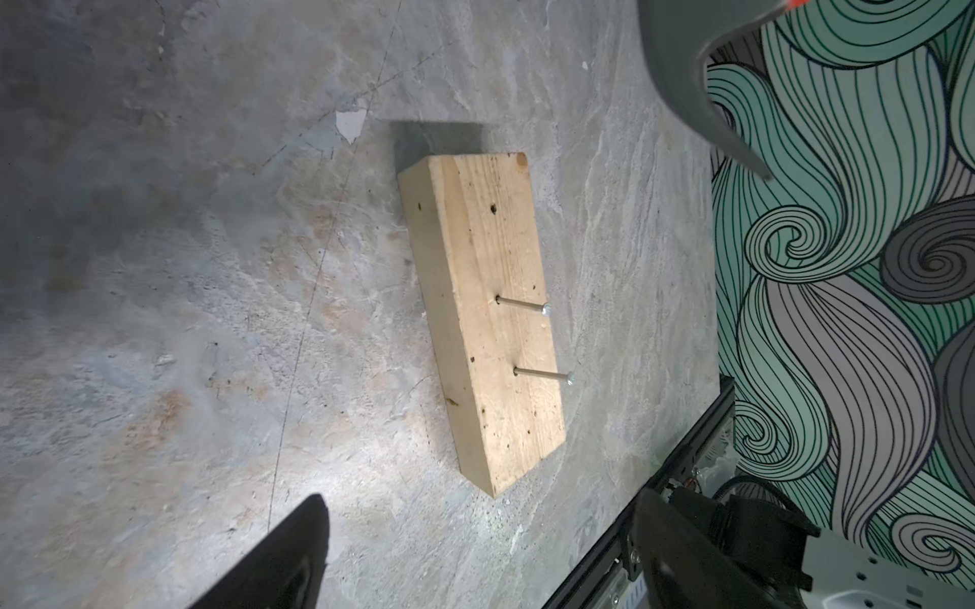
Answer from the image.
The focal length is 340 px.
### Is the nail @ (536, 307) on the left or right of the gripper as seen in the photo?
right

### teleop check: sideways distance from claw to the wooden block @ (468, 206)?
left by 0.7 centimetres

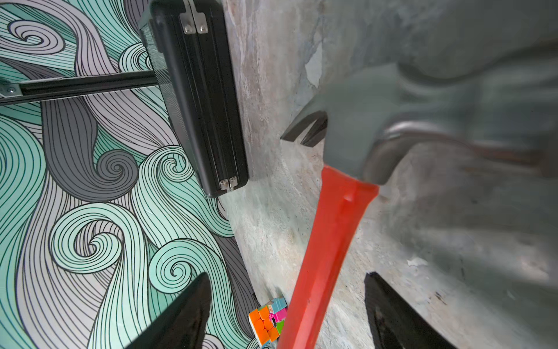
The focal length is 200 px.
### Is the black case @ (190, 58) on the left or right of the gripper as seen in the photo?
left

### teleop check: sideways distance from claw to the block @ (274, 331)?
left by 2.0 centimetres

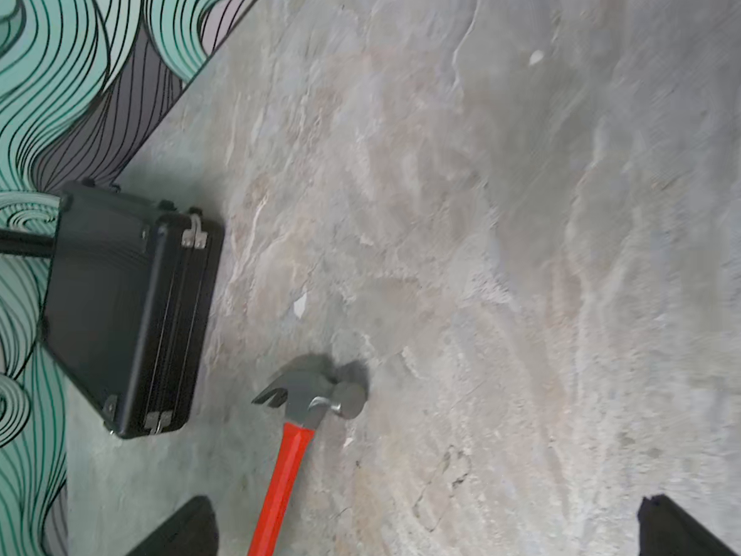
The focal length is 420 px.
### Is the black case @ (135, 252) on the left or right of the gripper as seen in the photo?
left

